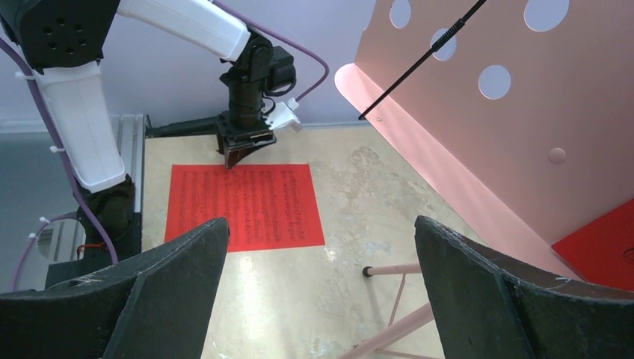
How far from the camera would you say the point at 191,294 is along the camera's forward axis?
10.6 cm

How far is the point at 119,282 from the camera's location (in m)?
0.074

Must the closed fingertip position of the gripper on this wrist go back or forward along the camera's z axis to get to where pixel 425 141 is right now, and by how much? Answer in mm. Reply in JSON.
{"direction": "forward", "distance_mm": 91}

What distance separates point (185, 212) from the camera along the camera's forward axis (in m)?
0.625

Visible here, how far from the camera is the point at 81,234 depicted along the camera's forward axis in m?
0.554

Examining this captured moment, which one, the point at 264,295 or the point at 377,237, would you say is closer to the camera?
the point at 264,295

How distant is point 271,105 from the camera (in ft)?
2.123

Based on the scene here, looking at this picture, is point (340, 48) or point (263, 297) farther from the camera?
point (340, 48)

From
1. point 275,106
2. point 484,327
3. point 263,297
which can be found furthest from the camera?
point 275,106

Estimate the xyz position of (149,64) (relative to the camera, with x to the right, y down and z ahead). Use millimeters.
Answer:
(-350, -241, 650)

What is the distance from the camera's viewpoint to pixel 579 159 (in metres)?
0.171

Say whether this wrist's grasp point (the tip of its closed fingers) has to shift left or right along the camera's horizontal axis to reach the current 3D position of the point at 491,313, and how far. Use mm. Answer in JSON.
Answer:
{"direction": "right", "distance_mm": 45}

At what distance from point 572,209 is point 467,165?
6.6cm

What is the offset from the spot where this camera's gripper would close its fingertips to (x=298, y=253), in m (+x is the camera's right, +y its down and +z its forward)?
(-0.045, 0.108, 0.475)

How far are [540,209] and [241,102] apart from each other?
1.575ft

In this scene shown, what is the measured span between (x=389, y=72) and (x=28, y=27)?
0.318m

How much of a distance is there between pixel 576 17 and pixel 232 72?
18.19 inches

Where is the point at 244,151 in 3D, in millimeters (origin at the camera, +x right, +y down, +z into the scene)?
(-155, -64, 643)

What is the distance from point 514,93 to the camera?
186 mm

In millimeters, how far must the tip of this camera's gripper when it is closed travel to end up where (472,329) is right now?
73

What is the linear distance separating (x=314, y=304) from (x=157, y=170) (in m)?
0.418

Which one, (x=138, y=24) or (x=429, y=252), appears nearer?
(x=429, y=252)

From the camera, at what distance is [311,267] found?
61.1 centimetres

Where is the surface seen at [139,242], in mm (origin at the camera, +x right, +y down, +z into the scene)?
(-324, 103, 569)

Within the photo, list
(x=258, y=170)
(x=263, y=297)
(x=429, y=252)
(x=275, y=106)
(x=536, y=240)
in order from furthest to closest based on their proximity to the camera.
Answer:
(x=258, y=170)
(x=275, y=106)
(x=263, y=297)
(x=536, y=240)
(x=429, y=252)

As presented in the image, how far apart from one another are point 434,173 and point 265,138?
45.5 centimetres

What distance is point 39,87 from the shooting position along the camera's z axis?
33.7 cm
